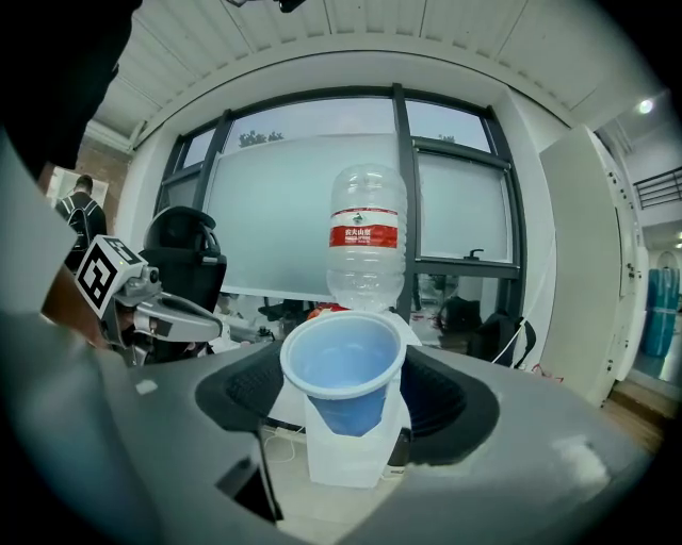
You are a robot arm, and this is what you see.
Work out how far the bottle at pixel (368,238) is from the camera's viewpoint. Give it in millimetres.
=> 379
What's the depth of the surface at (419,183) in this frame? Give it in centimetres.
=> 85.3
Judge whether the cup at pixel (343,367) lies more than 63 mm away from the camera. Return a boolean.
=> True
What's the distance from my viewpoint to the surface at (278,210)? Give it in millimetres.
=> 1012
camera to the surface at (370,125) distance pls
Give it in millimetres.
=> 925
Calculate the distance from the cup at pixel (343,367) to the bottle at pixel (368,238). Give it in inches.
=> 12.4
